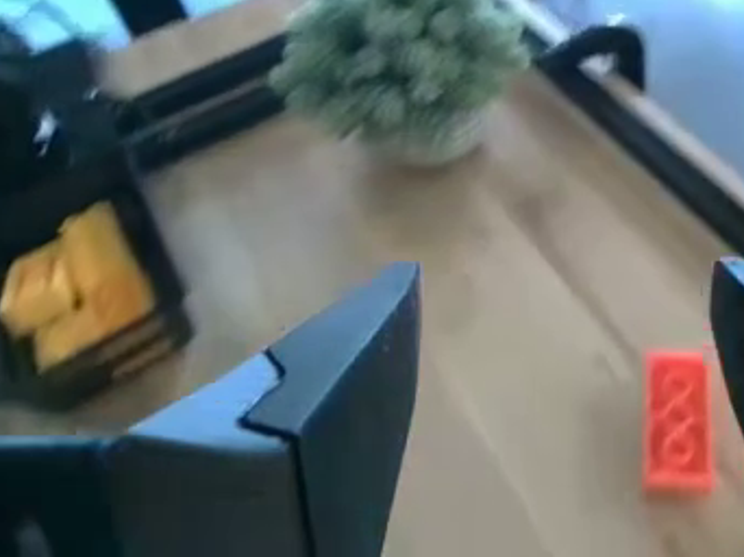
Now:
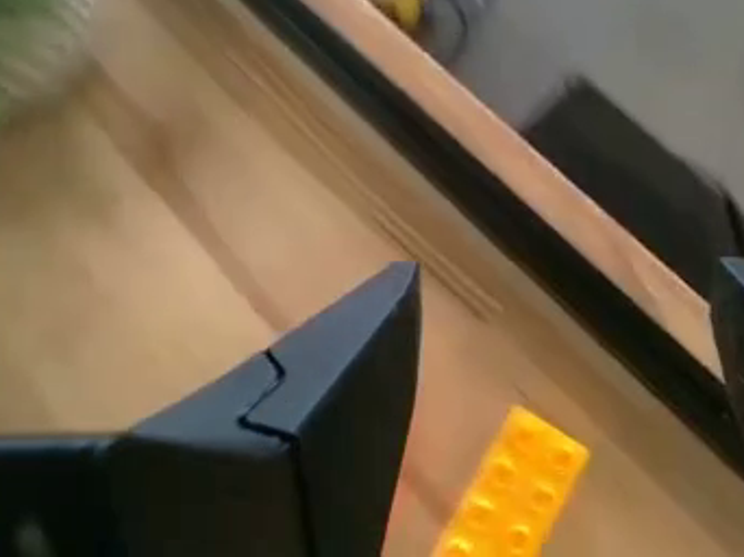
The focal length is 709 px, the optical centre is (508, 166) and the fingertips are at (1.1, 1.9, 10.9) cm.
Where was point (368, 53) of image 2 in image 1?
[681, 150]
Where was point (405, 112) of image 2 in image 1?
[715, 195]
